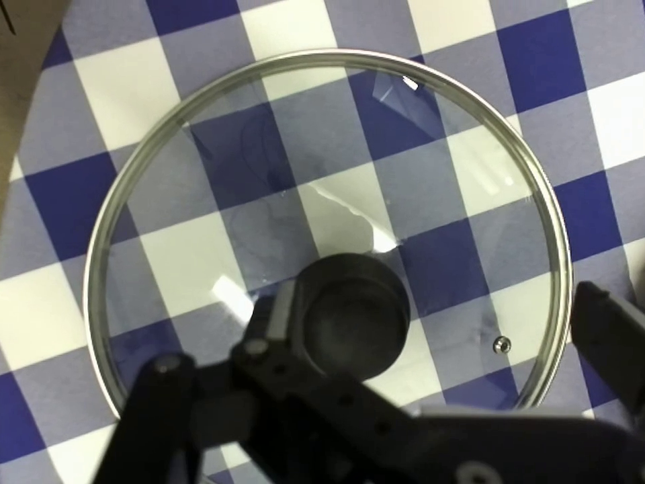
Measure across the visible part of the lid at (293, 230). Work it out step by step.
Actual size ≈ 24.0 cm
Edge pixels: (92, 234), (563, 226)
Size in pixels = sqrt((563 - 92)^2 + (234 - 226)^2) = 471 px
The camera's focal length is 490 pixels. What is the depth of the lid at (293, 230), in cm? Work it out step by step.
Depth = focal length * actual size / size in pixels = 490 * 24.0 / 471 = 25.0 cm
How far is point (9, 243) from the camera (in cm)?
23.9
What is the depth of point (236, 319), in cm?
25.6
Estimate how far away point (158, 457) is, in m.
0.083
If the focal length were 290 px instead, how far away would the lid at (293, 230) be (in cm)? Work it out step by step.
Depth = focal length * actual size / size in pixels = 290 * 24.0 / 471 = 14.8 cm
